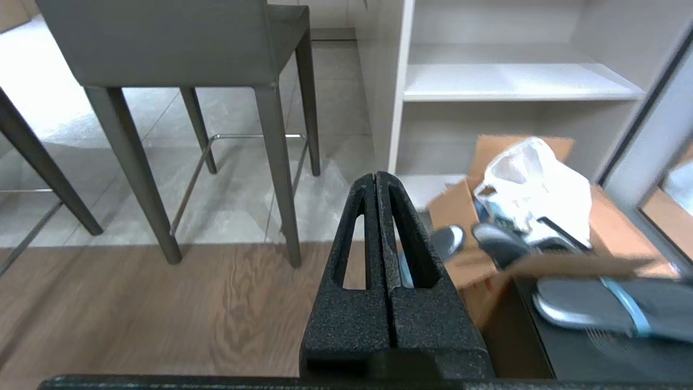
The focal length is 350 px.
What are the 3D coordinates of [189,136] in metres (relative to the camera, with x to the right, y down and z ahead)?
(-0.669, -0.251, 1.472)

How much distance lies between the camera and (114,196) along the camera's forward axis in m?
1.186

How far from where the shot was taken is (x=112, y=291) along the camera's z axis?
911 millimetres

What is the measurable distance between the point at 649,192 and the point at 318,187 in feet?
2.971

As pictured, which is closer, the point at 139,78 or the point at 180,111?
the point at 139,78

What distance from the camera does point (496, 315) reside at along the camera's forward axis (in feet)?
2.415

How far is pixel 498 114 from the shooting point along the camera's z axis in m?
1.180

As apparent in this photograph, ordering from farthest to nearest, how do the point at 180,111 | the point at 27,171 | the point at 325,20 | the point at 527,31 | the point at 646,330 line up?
the point at 325,20, the point at 180,111, the point at 27,171, the point at 527,31, the point at 646,330

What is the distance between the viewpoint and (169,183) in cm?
124.5

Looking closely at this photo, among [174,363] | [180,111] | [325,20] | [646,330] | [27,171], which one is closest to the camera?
[646,330]

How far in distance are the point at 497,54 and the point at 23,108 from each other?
2.078m

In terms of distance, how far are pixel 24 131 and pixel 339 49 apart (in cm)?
177.8

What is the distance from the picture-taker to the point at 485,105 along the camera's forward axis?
1.160 m

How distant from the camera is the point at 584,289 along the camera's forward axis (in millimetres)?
593

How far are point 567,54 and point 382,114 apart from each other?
0.520 m

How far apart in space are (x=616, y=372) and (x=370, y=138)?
1122 mm

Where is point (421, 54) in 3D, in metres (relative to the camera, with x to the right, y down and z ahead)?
(0.195, -0.379, 0.933)

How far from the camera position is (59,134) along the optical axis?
1.481m

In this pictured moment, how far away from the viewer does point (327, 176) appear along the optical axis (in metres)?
1.274

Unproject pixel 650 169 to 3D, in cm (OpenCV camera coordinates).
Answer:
(70.0, -6.1, 80.3)

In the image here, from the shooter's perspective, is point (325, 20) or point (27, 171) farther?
point (325, 20)

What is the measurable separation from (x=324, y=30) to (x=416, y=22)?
1.546m

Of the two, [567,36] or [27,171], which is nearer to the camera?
[567,36]
